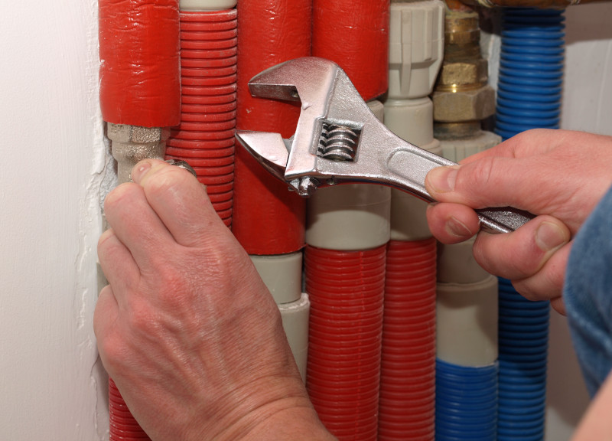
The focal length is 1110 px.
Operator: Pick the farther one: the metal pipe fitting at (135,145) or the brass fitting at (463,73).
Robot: brass fitting
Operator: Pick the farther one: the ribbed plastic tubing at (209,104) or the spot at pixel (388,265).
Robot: spot at pixel (388,265)
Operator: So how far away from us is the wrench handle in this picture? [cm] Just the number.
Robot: 55.9
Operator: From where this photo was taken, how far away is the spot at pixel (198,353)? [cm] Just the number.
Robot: 52.3
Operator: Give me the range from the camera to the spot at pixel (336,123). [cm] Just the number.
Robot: 56.1
